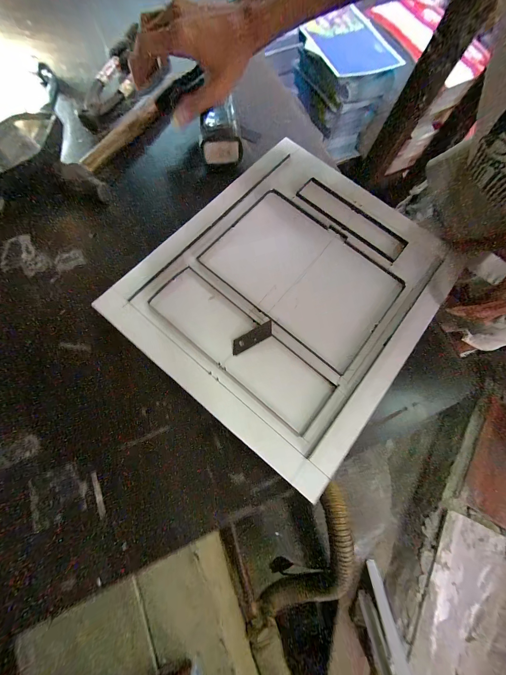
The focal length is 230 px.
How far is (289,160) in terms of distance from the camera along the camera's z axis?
0.331 meters

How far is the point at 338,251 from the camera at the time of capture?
29.7 centimetres

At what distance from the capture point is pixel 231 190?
1.014 ft

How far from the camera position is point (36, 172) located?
0.955 ft

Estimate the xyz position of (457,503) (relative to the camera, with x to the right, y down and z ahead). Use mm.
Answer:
(779, 629, 866)

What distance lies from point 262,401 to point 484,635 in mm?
1328

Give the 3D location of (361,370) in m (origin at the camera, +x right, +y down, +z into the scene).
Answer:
(0.123, 0.038, 0.258)

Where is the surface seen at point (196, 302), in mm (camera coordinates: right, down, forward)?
(-66, -41, 268)

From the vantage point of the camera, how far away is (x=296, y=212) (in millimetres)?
312

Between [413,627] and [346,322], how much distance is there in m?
1.117

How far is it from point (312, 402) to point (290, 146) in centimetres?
36.7

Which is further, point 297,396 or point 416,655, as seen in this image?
point 416,655

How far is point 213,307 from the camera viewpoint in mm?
269

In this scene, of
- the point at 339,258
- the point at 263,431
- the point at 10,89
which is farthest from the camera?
the point at 10,89

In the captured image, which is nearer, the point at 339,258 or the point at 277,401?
the point at 277,401

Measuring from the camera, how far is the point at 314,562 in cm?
55.9

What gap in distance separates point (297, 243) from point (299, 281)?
2.30 inches

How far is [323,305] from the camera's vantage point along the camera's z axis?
279mm

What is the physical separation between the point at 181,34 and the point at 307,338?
37.2 cm

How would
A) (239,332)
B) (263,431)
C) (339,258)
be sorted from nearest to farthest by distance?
(263,431) < (239,332) < (339,258)

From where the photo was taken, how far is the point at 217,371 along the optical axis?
9.77 inches

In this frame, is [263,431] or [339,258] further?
[339,258]

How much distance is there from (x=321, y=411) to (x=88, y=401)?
0.378m
